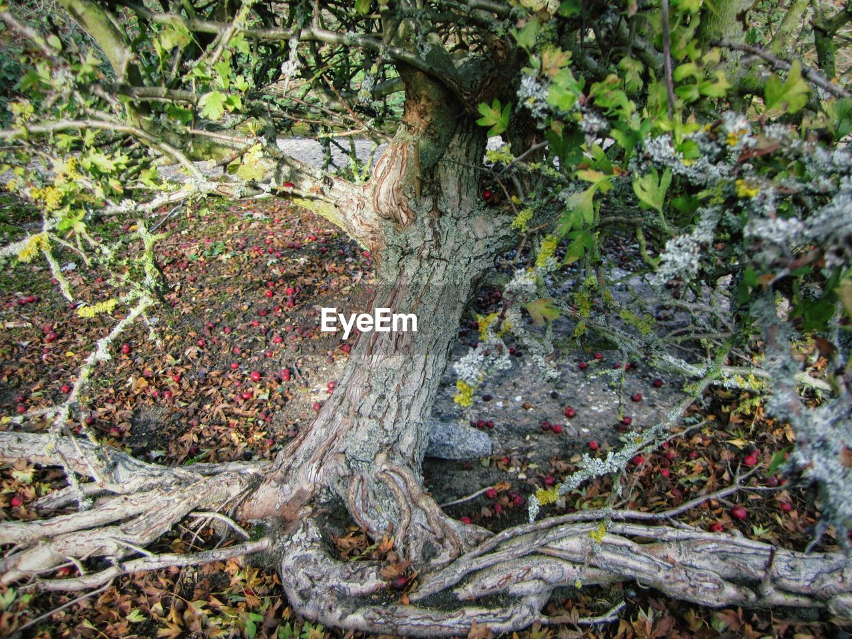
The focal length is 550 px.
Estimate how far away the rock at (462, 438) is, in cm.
320.7
